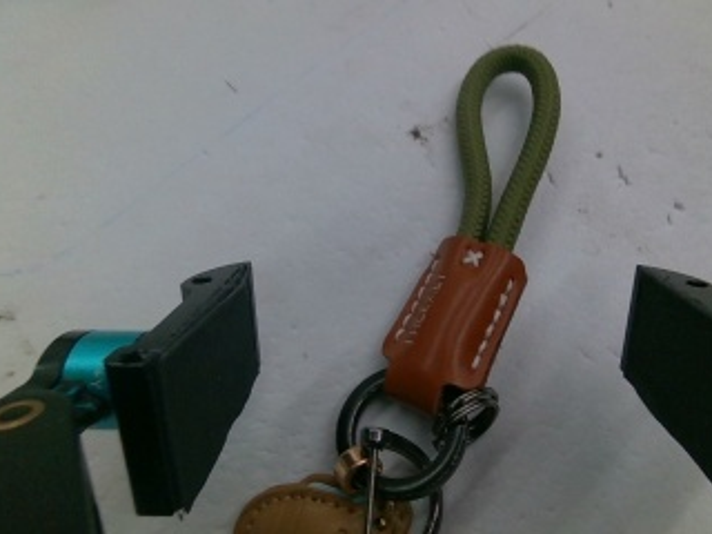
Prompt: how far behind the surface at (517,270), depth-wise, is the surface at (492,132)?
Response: 1.2 in

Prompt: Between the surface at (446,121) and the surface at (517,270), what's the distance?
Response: 2.2 in

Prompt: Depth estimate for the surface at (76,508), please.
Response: 1.9 in

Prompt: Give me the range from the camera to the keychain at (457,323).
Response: 4.0 in

